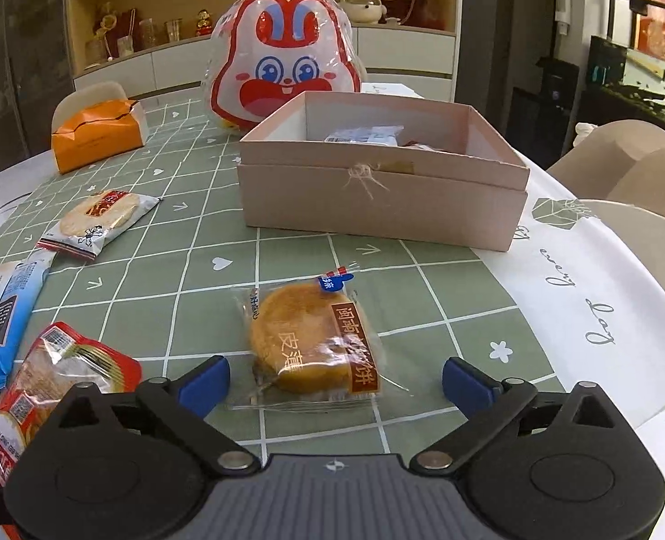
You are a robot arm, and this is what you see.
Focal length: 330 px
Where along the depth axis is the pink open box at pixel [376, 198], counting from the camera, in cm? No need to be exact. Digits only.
22
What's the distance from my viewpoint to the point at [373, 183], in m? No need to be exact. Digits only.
0.21
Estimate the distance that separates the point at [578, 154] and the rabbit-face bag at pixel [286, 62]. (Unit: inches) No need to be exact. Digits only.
22
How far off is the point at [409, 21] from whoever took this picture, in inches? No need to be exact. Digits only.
49
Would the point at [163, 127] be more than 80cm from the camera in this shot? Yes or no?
No
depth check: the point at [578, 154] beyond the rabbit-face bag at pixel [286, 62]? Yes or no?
Yes
